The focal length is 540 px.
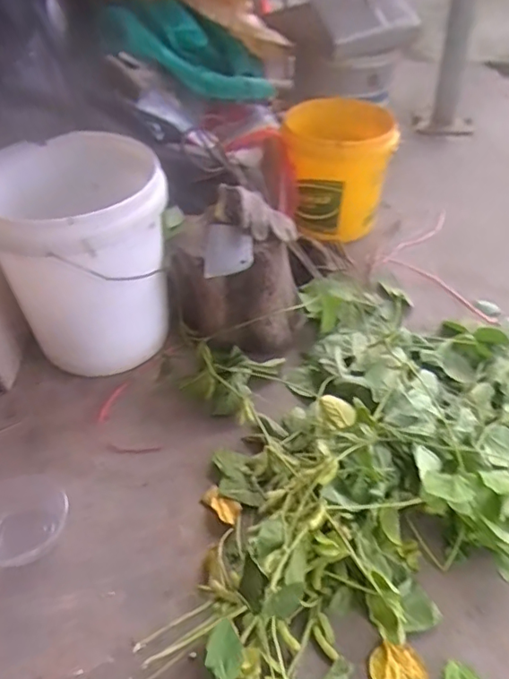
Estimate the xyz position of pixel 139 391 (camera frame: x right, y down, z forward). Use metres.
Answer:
(-0.222, 0.100, 1.046)

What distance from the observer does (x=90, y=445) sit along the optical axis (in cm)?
92.5

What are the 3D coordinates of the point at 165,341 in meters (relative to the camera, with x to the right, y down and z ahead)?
(-0.196, 0.005, 1.192)

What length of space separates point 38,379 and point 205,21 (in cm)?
90.6

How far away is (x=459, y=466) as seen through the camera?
32.49 inches

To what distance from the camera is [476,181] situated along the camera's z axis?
1612 millimetres

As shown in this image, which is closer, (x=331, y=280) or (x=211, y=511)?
(x=211, y=511)

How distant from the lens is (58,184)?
0.978m

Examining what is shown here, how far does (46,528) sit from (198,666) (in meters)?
0.311

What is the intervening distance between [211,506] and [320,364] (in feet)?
1.135

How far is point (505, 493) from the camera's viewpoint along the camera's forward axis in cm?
76.2

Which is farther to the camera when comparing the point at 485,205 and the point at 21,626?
the point at 485,205

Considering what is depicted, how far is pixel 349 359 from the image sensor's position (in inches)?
40.41

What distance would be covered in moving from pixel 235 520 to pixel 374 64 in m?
1.197

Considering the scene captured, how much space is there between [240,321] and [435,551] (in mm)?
513

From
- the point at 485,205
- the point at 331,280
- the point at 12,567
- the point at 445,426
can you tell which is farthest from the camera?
the point at 485,205

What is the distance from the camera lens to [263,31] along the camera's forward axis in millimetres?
1361

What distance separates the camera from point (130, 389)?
105.2 centimetres

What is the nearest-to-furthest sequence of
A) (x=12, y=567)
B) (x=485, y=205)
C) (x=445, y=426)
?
(x=12, y=567)
(x=445, y=426)
(x=485, y=205)

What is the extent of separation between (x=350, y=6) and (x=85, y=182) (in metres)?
0.826

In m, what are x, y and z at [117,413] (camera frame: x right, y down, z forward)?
(-0.251, 0.136, 0.996)

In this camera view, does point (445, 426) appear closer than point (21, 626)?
No

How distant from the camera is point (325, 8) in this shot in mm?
1344
